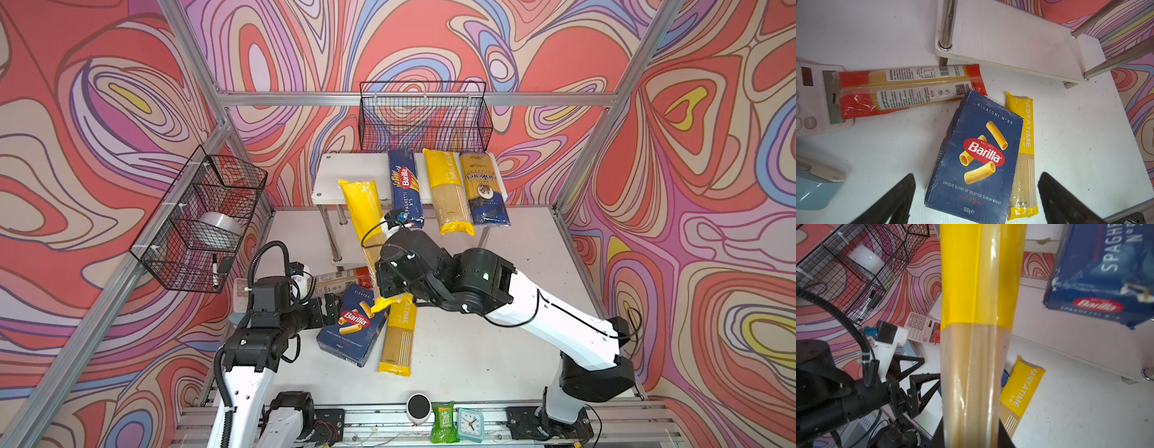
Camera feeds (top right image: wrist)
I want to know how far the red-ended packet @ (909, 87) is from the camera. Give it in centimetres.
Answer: 25.5 centimetres
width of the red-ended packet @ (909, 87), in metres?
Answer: 0.081 metres
